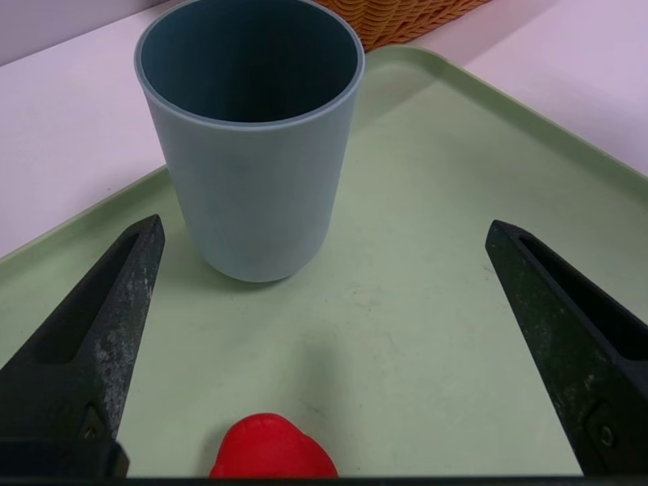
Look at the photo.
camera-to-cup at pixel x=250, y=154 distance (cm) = 12.6
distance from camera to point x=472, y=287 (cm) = 21.9
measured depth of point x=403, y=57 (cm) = 31.3
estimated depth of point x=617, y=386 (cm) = 7.6
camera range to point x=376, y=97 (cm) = 29.7
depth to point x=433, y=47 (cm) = 34.0
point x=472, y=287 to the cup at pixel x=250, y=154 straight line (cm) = 14.1
